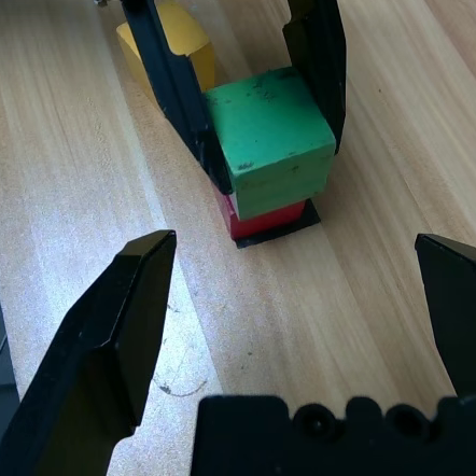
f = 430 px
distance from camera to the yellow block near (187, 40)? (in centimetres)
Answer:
roughly 23 centimetres
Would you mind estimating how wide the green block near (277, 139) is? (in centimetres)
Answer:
roughly 4 centimetres
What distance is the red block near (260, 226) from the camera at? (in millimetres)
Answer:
roughly 224 millimetres
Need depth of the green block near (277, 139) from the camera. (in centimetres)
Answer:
roughly 16 centimetres
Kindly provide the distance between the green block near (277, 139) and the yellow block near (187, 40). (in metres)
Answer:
roughly 0.11 metres
